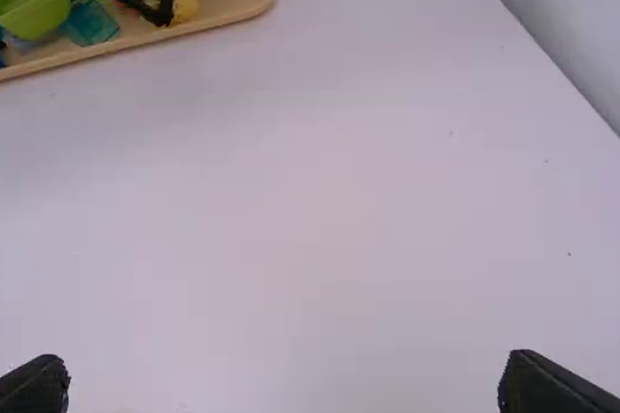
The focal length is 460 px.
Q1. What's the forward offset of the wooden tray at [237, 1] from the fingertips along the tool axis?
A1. About 39.1 cm, forward only.

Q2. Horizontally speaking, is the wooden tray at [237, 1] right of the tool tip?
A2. no

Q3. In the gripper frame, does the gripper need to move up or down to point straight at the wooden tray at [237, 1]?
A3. You'd move up.

